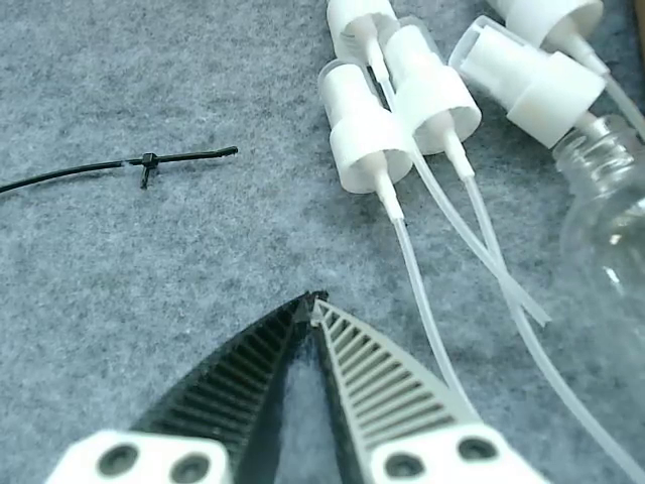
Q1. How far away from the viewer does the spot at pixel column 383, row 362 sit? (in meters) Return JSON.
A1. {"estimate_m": 0.101}

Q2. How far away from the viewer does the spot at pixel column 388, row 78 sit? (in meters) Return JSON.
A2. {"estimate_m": 0.151}

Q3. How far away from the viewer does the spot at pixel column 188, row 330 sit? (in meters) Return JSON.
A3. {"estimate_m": 0.152}

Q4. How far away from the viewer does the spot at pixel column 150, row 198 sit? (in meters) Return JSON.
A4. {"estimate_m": 0.171}

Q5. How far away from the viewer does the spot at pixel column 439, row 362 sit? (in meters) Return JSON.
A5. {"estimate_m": 0.132}

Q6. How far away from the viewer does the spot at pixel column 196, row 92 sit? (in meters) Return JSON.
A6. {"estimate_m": 0.180}

